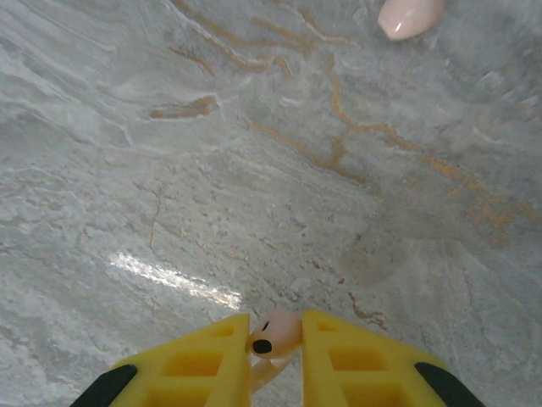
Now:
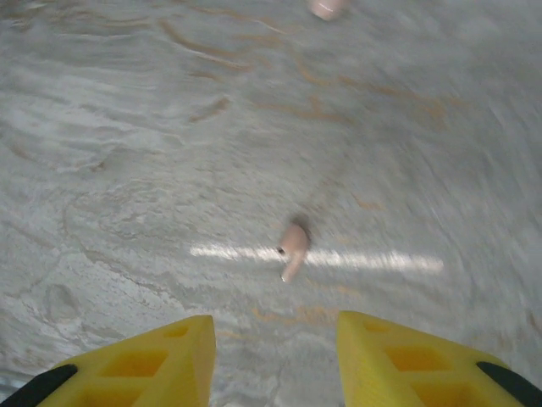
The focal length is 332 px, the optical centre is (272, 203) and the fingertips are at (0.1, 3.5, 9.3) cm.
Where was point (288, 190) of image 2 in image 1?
[260, 259]
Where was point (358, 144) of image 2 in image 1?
[380, 226]
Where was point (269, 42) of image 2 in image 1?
[301, 45]
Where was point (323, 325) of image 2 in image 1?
out of view
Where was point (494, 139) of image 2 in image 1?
out of view
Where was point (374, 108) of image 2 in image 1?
[419, 184]
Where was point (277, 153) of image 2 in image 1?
[261, 202]
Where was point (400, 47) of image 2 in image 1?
[480, 116]
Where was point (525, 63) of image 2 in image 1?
out of view
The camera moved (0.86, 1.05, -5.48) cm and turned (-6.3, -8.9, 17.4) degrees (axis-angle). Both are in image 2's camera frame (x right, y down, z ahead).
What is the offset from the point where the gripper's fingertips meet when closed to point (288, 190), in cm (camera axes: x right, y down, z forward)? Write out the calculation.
Match in image 1: (260, 259)
Lens distortion: small
Without the rotation = (260, 259) rotated by (6.3, 8.9, -17.4) degrees = (323, 216)
Shift in x = 323 - 288 = 35 px
Pixels from centre = 323 - 272 = 51 px
Depth = (focal length * move right - pixels from centre * move ahead) / shift = (332 * 0.86 - 51 * (-5.48)) / 35 = (285.52 - (-279.48)) / 35 = 565 / 35 = 16.1 cm
Right of the camera = (x - centre x) * depth / focal length = (288 - 272) * 16.1 / 332 = 0.8 cm
Down from the camera = (y - centre y) * depth / focal length = (190 - 203) * 16.1 / 332 = -0.6 cm
Offset = (right, down, depth) - fingertips = (0.8, -0.6, 16.1) - (0.1, 3.5, 9.3) = (0.7, -4.1, 6.8) cm
If I closed now, would that point be between the fingertips? no
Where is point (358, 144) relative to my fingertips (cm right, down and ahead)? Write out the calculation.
Match in image 1: (380, 226)
Lens distortion: small
Without the rotation = (380, 226) rotated by (6.3, 8.9, -17.4) degrees = (437, 146)
Shift in x = 437 - 358 = 79 px
Pixels from centre = 437 - 272 = 165 px
Depth = (focal length * move right - pixels from centre * move ahead) / shift = (332 * 0.86 - 165 * (-5.48)) / 79 = (285.52 - (-904.2)) / 79 = 1189.72 / 79 = 15.1 cm
Right of the camera = (x - centre x) * depth / focal length = (358 - 272) * 15.1 / 332 = 3.9 cm
Down from the camera = (y - centre y) * depth / focal length = (144 - 203) * 15.1 / 332 = -2.7 cm
Offset = (right, down, depth) - fingertips = (3.9, -2.7, 15.1) - (0.1, 3.5, 9.3) = (3.8, -6.2, 5.8) cm
If I closed now, would that point be between the fingertips? no
